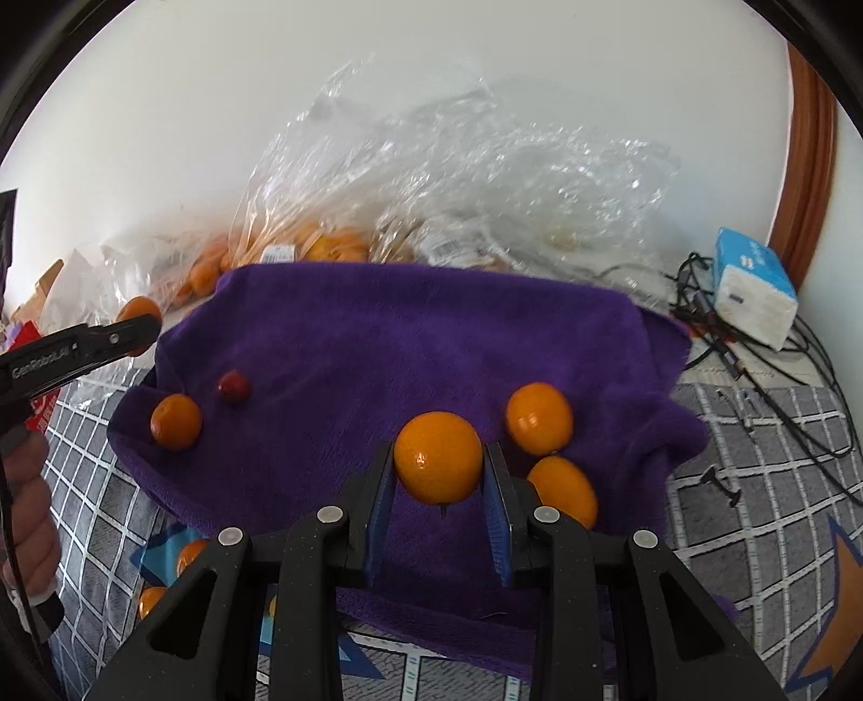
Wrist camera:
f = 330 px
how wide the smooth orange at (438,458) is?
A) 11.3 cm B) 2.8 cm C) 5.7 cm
B

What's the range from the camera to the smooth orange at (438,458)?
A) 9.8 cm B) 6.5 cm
A

